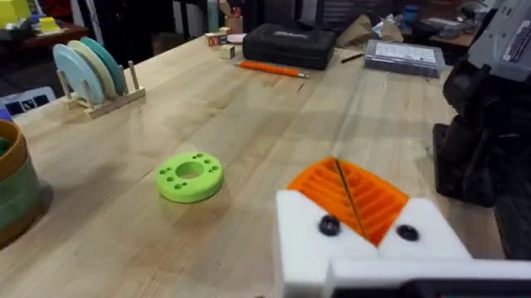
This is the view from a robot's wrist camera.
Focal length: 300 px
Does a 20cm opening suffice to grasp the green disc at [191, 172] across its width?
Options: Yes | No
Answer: Yes
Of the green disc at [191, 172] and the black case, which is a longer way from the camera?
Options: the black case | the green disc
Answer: the black case
